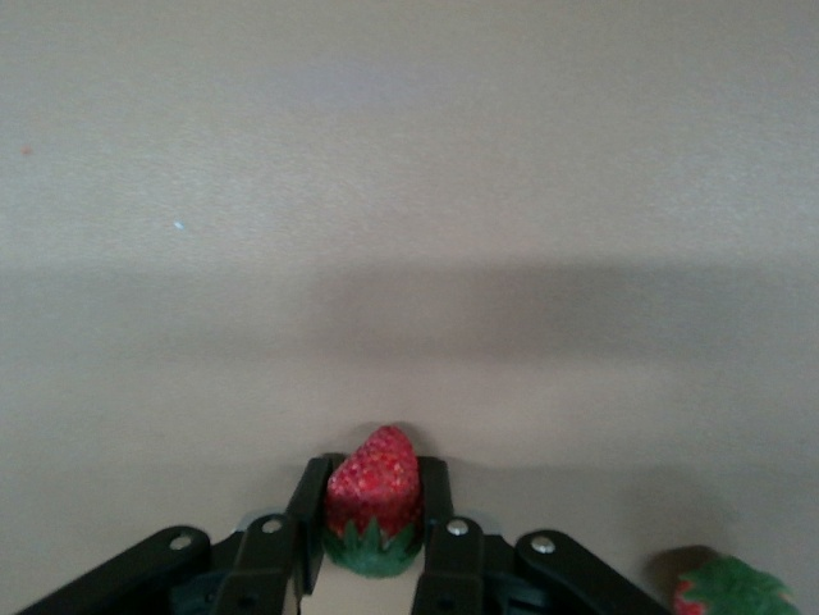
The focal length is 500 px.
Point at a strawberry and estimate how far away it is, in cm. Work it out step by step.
Location: (374, 505)
Edge pixels: (373, 433), (373, 575)
Apparent size = 575 − 433 = 142 px
Actual size ≈ 3.8 cm
Depth = focal length × actual size / apparent size = 500 × 3.8 / 142 = 13.4 cm
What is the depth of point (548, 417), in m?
0.156
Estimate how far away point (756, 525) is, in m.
0.157
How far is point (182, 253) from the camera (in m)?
0.154
